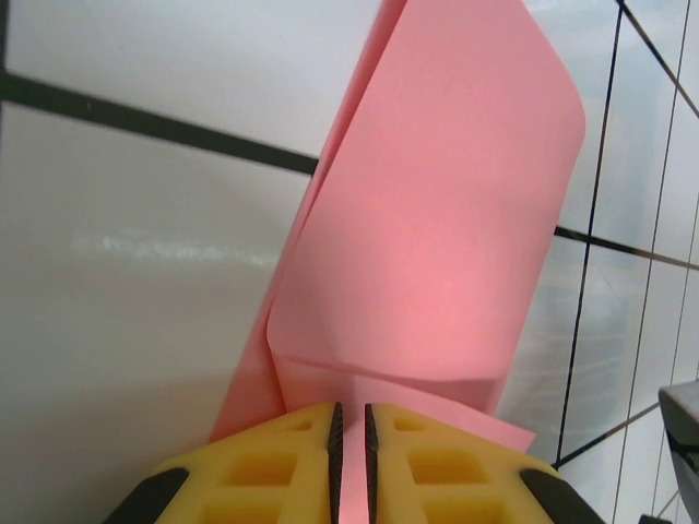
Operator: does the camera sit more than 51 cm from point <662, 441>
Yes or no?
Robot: no
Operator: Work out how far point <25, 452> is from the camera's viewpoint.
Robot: 6.0 cm
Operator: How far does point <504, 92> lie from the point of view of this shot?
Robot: 12.8 cm
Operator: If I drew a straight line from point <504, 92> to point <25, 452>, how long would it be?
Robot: 13.8 cm
